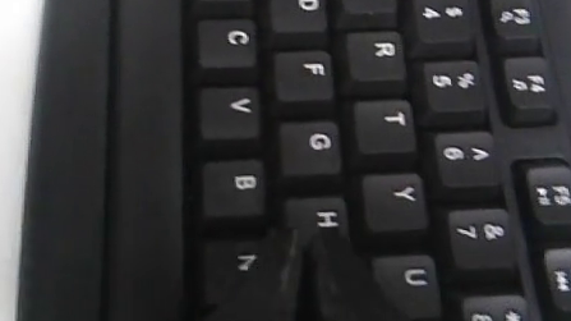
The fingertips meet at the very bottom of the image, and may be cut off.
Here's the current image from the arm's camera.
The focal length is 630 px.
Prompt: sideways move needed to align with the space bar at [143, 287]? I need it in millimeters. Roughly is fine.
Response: 35mm left

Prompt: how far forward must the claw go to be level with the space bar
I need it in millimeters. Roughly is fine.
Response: 18mm

